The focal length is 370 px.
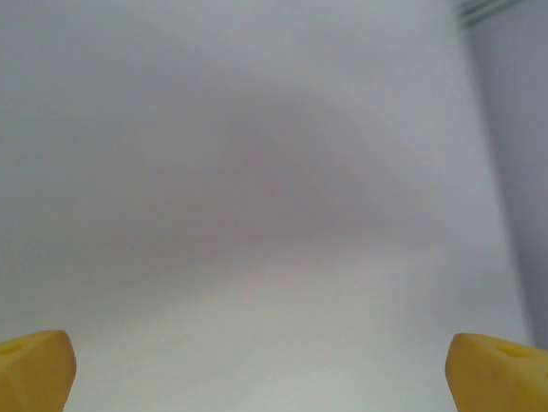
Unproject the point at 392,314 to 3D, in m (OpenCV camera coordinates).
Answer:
(0.101, 0.092, 0.318)

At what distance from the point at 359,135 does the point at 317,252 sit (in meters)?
0.132

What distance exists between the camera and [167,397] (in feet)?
0.524

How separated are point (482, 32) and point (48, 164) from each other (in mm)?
796

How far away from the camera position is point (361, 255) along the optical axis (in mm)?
301

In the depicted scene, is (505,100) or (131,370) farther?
(505,100)

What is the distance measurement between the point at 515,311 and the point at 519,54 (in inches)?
17.20

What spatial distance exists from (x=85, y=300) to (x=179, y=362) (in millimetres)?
52

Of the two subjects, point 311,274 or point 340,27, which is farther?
point 340,27

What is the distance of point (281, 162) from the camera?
9.85 inches

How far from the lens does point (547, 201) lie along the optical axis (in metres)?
0.625

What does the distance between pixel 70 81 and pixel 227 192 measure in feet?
0.305

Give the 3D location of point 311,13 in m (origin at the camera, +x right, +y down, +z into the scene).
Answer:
(0.032, -0.164, 0.320)

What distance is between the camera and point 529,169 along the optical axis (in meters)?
0.645

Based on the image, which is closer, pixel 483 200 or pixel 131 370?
pixel 131 370

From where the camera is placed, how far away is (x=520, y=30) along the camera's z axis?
66.3cm

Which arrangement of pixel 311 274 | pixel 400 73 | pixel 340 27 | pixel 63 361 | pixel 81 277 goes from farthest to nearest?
pixel 400 73 > pixel 340 27 > pixel 311 274 > pixel 81 277 > pixel 63 361

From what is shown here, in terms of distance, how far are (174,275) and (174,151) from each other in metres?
0.062

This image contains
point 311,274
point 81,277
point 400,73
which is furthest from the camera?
point 400,73

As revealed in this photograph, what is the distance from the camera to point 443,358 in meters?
0.369

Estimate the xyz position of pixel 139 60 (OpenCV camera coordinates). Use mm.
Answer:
(-68, -73, 185)

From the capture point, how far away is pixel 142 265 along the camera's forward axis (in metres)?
0.164

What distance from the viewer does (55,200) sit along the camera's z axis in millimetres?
143
